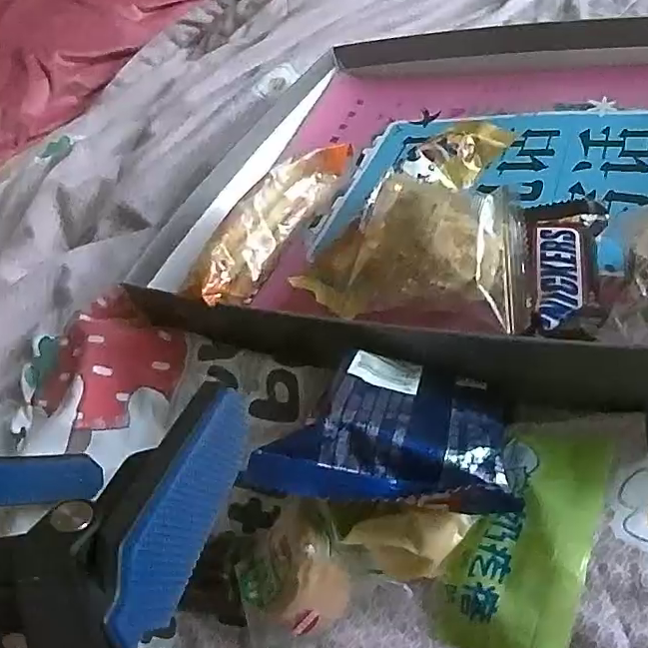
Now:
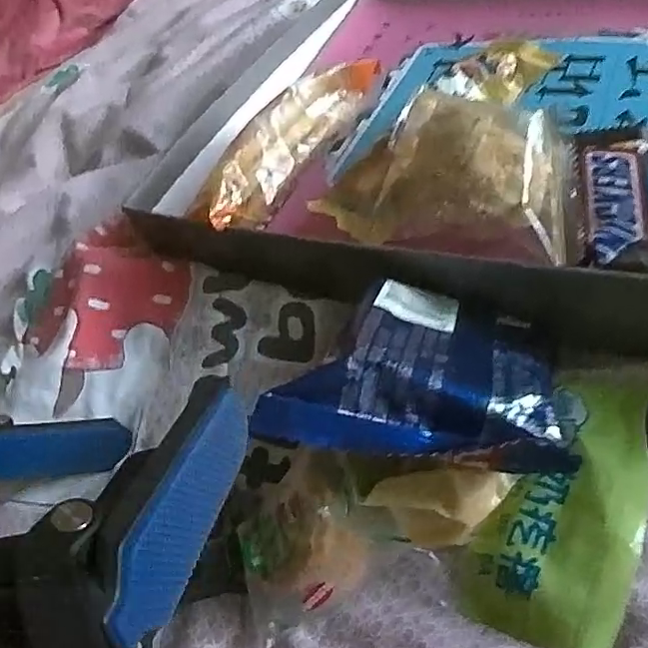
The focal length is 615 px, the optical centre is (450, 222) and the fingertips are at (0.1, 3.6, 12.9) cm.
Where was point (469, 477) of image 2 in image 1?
[432, 519]
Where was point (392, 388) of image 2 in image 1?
[363, 445]
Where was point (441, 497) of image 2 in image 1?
[410, 537]
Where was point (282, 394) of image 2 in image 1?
[270, 451]
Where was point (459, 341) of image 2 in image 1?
[421, 402]
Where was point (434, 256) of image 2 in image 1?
[399, 329]
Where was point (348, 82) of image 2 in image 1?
[324, 165]
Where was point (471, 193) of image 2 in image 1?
[431, 272]
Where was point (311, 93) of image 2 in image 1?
[289, 177]
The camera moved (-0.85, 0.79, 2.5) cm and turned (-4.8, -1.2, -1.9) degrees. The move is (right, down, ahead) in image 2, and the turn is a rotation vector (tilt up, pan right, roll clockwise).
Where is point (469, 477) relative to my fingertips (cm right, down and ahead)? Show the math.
Match in image 1: (432, 519)
Lens distortion: too large to triangulate
Depth by eye ≈ 13.7 cm
Right of the camera ≈ 0.4 cm
Down from the camera ≈ 6.0 cm
Offset = (right, down, depth) - fingertips = (0.4, 6.0, 13.7) - (0.1, 3.6, 12.9) = (0.3, 2.4, 0.8) cm
Would the fingertips close on that exact spot? no
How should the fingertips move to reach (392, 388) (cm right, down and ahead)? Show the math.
Match in image 1: (363, 445)
Lens distortion: too large to triangulate
Depth by eye ≈ 12.9 cm
Right of the camera = (x - centre x) × depth / focal length = (392 - 450) × 12.9 / 615 = -1.2 cm
Down from the camera = (y - centre y) × depth / focal length = (388 - 222) × 12.9 / 615 = 3.5 cm
Offset = (right, down, depth) - fingertips = (-1.2, 3.5, 12.9) - (0.1, 3.6, 12.9) = (-1.3, -0.1, 0.0) cm
Would the fingertips close on that exact spot? yes
